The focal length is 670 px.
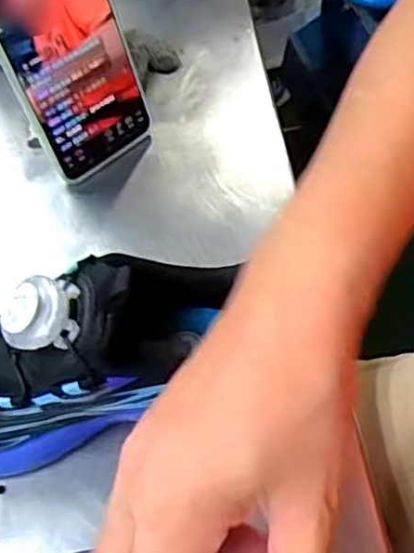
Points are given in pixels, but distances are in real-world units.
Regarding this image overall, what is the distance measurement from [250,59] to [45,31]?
0.582 ft

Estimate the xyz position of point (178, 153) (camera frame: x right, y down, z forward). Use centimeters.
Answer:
(-1.8, -8.6, 47.8)

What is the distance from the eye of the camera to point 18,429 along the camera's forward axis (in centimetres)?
32.2

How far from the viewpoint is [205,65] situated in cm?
50.9

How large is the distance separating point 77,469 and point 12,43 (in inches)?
9.11

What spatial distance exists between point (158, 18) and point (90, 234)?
8.45 inches

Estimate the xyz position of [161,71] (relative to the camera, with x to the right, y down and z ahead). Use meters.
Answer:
(-0.032, -0.153, 0.509)

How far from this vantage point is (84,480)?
1.136 feet

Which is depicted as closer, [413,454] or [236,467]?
[236,467]

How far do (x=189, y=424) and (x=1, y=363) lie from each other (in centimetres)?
13.7

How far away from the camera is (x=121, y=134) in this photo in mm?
458

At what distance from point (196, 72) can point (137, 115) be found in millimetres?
74

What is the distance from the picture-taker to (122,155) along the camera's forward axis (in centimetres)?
46.4

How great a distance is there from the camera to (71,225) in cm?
43.7

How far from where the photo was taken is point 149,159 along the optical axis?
47.2 centimetres

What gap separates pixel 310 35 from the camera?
1.20 meters

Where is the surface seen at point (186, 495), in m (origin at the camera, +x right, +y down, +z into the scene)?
(-0.005, 0.062, 0.191)

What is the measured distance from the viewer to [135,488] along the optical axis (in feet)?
0.67

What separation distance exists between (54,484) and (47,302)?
11.5cm
